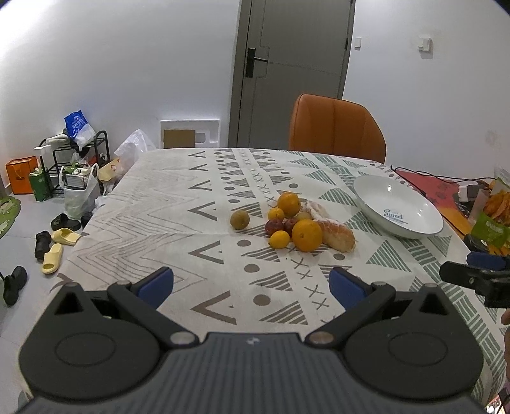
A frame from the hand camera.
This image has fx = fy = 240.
Width of the brown round fruit please. Measure in mm. Don't use digits.
Twenty-eight millimetres.
Which sits in front relative to the camera, the patterned tablecloth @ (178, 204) or the orange chair?
The patterned tablecloth.
Which is closest to the camera between the white bowl and the brown round fruit?
The brown round fruit.
